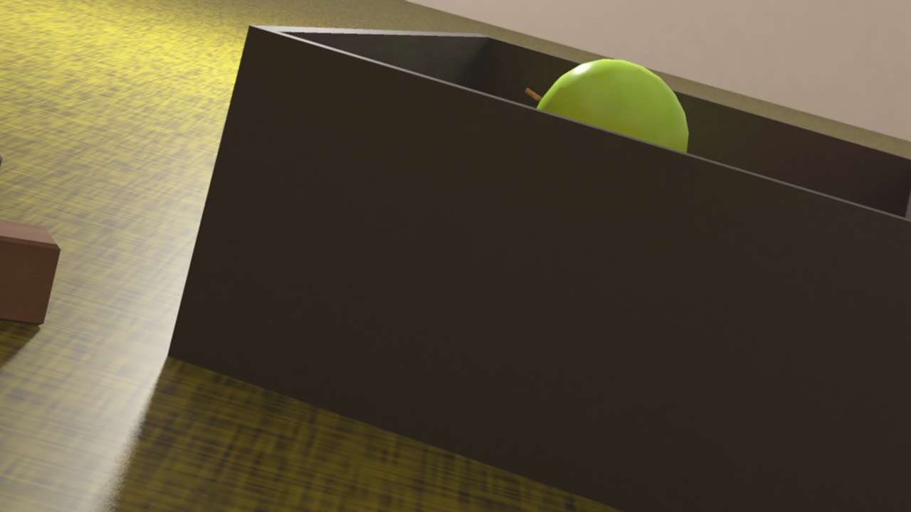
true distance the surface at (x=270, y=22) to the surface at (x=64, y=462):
172.9 cm
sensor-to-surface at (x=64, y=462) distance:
43.6 cm
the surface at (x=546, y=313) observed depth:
52.4 cm
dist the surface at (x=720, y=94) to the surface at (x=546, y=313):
319.2 cm
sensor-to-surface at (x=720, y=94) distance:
363.8 cm
